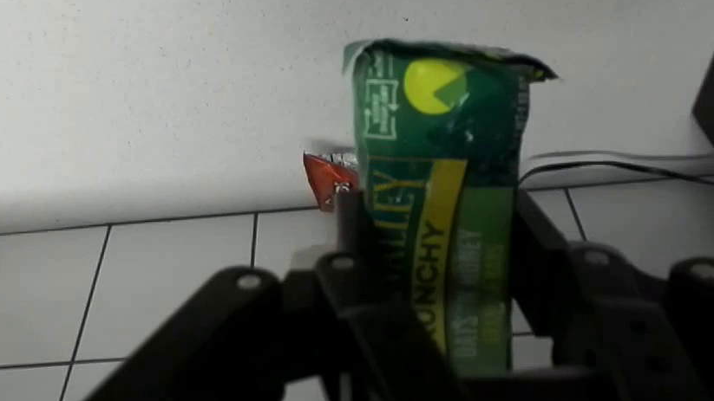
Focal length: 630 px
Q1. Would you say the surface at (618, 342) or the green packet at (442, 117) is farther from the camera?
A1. green packet at (442, 117)

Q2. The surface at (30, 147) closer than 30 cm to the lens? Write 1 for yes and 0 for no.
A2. 0

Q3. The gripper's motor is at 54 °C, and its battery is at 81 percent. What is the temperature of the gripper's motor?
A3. 54 °C

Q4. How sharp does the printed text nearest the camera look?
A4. It is somewhat blurry, though some of the larger words can still be read.

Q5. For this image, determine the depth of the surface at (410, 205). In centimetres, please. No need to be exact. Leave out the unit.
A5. 15

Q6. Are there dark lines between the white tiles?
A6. Yes, there are.

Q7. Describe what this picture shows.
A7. A green crunchy oats and honey bar packet is held up between dark gripper fingers, with a red packet behind it, a white tiled surface and a pale wall.

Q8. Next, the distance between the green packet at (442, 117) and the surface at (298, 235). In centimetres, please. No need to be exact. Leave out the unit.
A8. 70

